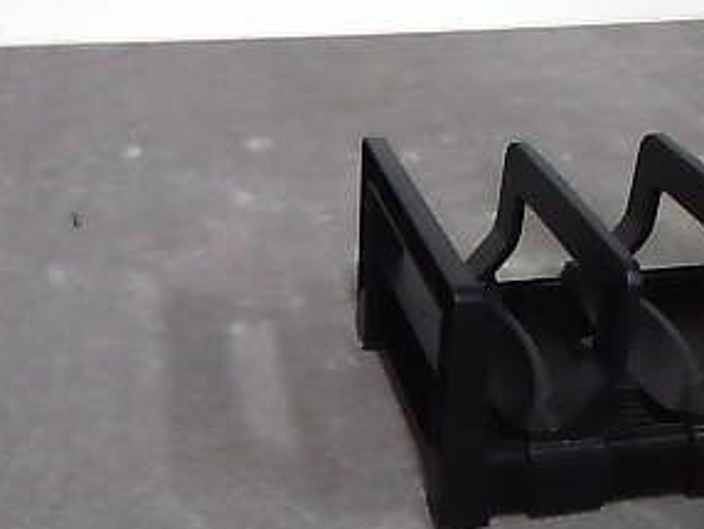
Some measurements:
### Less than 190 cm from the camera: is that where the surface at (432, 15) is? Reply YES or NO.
YES

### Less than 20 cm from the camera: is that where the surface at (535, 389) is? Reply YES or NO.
NO

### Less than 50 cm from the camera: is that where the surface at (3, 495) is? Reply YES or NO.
YES

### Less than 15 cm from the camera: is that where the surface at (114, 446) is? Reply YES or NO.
NO

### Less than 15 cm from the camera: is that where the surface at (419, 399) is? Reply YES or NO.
NO

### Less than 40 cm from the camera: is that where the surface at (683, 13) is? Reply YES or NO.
NO

